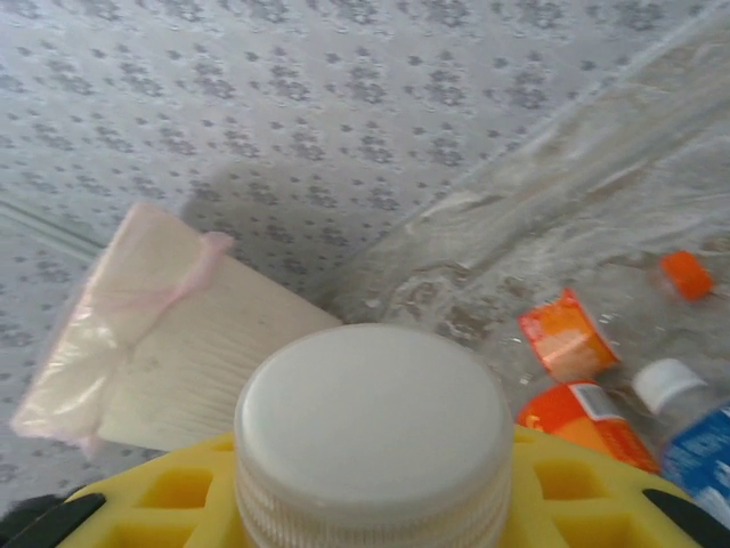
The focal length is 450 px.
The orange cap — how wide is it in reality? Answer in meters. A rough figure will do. about 0.02 metres
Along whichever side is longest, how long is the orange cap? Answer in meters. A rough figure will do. about 0.03 metres
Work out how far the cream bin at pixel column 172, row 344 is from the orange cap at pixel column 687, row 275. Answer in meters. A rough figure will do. about 0.40 metres
